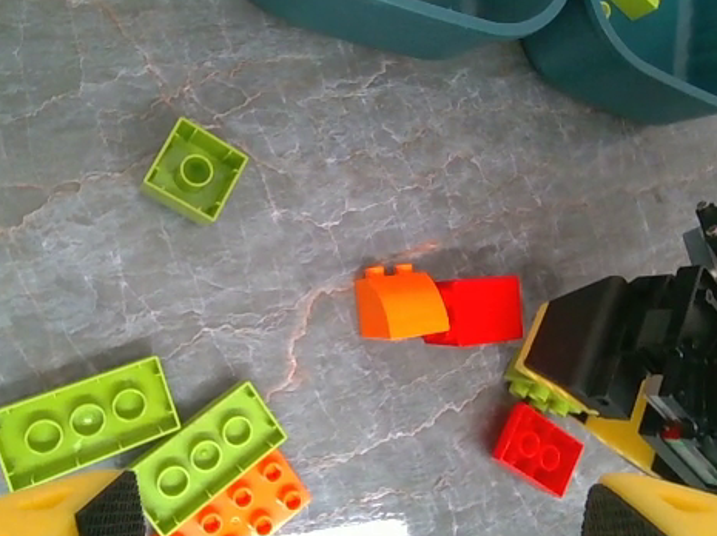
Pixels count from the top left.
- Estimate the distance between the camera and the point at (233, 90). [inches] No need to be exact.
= 11
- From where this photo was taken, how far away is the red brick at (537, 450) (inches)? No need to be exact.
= 12
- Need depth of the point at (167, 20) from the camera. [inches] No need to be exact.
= 10
